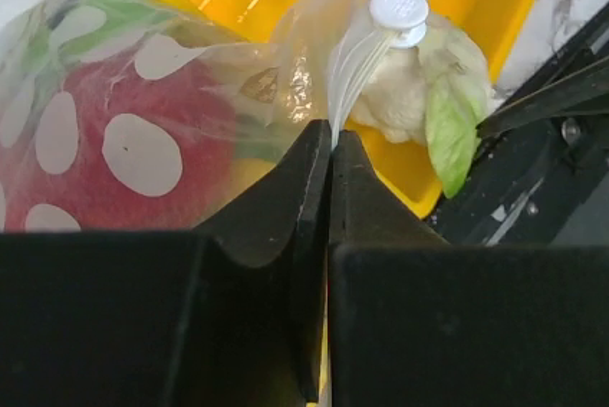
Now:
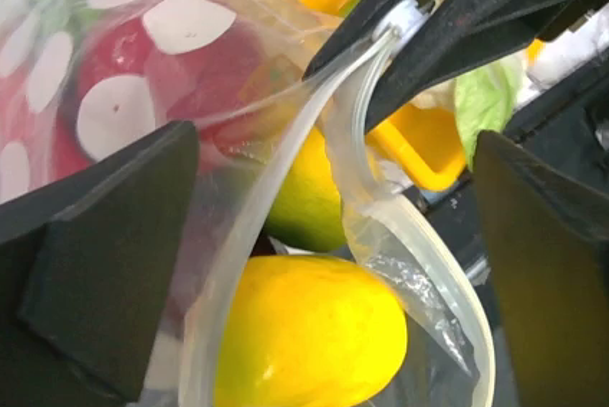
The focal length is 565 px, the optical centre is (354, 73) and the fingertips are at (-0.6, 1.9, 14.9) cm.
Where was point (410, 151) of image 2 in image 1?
[389, 183]
